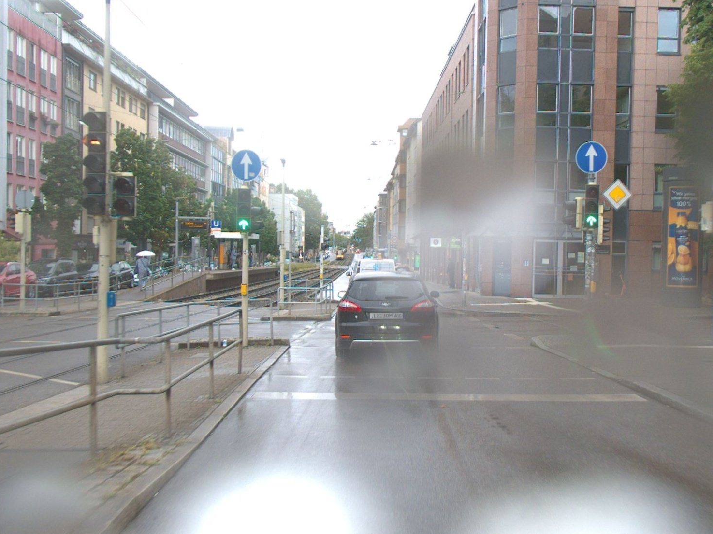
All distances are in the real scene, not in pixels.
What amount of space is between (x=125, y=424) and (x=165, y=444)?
133 cm

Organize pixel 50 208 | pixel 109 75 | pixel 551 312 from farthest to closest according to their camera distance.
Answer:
pixel 50 208 > pixel 551 312 > pixel 109 75

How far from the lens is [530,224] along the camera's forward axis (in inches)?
1357

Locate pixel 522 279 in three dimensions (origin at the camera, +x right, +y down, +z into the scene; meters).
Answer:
(7.42, 0.53, 34.55)

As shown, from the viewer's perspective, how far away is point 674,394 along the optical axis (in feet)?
29.6

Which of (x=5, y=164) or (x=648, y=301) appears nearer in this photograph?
(x=648, y=301)

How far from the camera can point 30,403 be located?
31.2 feet

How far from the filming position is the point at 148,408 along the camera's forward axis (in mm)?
8819

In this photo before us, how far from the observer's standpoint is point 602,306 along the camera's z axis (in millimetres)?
27883

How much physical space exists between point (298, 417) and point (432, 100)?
57.6 metres

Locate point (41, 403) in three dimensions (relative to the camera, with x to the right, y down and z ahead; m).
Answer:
(-3.70, 1.53, 9.36)

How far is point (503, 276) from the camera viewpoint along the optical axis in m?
35.4

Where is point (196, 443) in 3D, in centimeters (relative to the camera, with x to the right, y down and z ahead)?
(-141, 150, 701)

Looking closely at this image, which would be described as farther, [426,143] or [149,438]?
[426,143]

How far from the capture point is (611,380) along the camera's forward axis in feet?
35.3

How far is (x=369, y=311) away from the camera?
1260 cm

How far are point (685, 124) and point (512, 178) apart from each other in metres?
16.6

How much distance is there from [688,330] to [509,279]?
16.9 meters

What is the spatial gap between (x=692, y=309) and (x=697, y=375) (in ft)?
51.2

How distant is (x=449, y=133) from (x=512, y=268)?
1887cm

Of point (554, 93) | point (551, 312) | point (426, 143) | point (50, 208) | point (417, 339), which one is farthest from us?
point (426, 143)

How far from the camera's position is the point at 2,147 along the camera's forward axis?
45846 millimetres

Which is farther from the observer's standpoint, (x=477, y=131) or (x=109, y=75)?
(x=477, y=131)
